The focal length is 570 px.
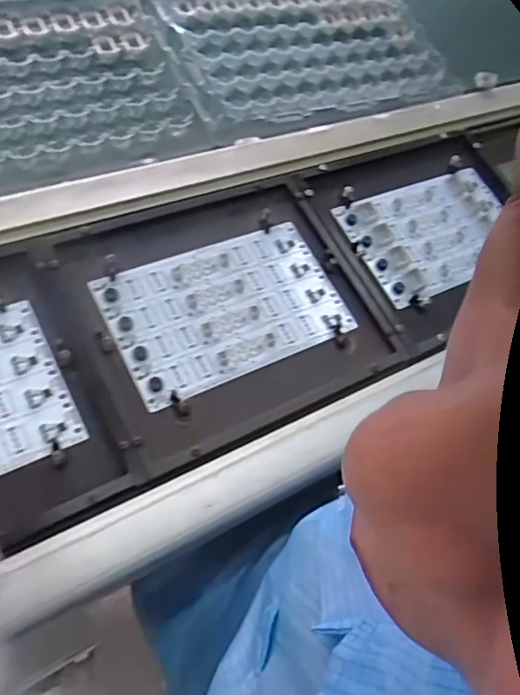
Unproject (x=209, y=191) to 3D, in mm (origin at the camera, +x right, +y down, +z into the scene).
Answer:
(-49, -153, 560)

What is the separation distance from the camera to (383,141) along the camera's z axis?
0.662m

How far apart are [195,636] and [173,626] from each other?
0.023 metres

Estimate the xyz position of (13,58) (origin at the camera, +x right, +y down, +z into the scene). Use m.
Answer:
(-0.235, -0.275, 0.547)

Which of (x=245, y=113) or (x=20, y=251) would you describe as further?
(x=245, y=113)

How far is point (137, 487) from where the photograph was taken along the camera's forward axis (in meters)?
0.415

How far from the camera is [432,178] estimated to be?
65.9 cm

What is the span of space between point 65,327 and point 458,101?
57.1 centimetres

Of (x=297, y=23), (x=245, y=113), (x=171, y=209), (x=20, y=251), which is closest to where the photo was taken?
(x=20, y=251)

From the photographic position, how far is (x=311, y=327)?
1.714 ft

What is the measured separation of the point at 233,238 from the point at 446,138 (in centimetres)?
33.0

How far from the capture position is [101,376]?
45.4 centimetres

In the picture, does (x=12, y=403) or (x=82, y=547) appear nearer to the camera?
(x=82, y=547)

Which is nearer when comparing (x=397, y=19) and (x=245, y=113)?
(x=245, y=113)

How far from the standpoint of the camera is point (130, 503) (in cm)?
40.9

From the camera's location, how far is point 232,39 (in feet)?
2.122

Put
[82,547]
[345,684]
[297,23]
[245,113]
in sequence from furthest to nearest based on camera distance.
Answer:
1. [297,23]
2. [245,113]
3. [82,547]
4. [345,684]

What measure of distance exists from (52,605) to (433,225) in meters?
0.508

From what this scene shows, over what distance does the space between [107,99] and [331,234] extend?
25.9cm

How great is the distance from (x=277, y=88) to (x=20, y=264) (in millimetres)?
346

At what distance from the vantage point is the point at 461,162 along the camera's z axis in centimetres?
67.0

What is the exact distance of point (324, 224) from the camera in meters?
0.579

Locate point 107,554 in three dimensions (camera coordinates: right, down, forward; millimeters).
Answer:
(-104, 141, 389)
